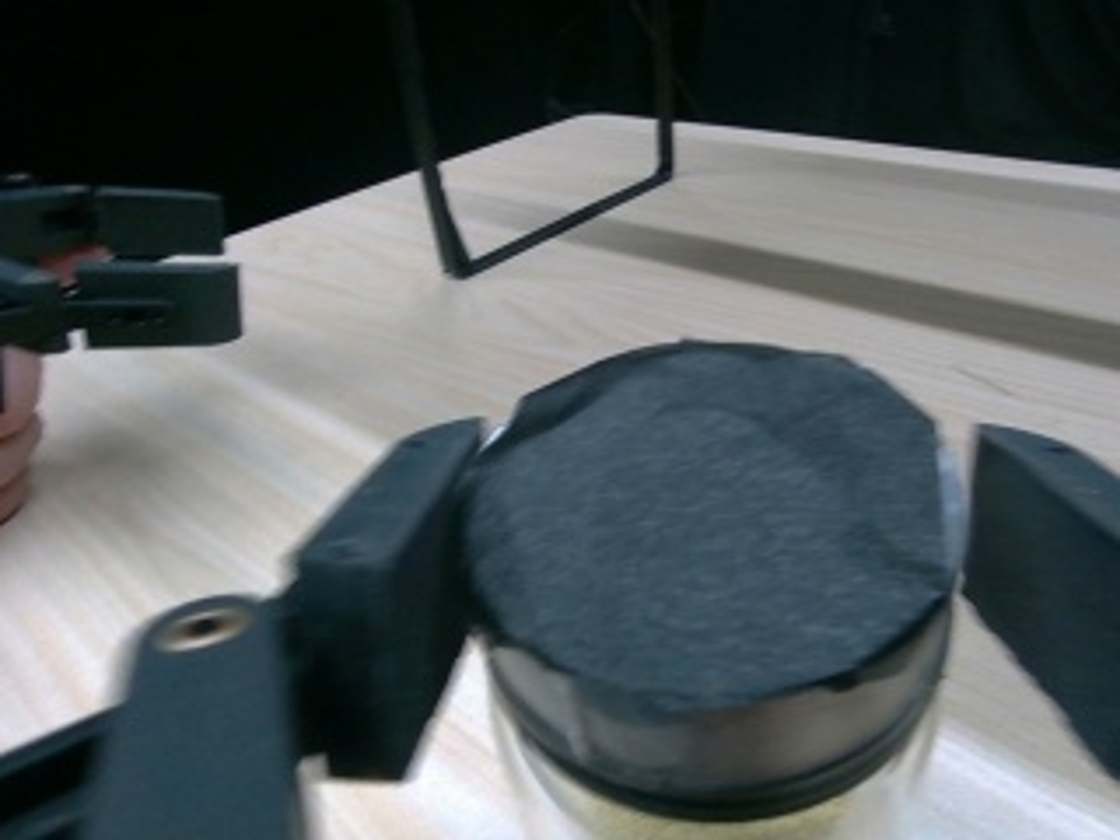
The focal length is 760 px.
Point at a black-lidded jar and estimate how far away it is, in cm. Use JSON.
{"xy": [712, 558], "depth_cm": 7.4}
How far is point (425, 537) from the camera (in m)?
0.07
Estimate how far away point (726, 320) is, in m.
0.35
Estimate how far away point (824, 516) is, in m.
0.08
